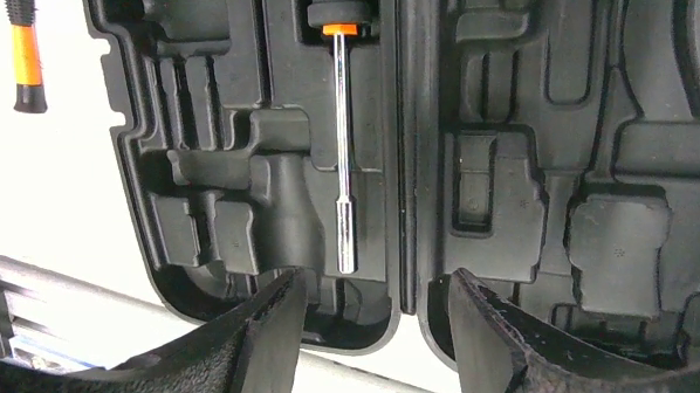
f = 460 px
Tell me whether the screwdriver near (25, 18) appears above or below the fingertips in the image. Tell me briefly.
In the image, the screwdriver near (25, 18) is above the fingertips.
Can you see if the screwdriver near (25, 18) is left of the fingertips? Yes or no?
yes
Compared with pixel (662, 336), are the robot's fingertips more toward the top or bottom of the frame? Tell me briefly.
The robot's fingertips are nearer the top of the frame than pixel (662, 336).
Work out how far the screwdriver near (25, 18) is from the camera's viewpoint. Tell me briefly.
Close to 25.0 centimetres.
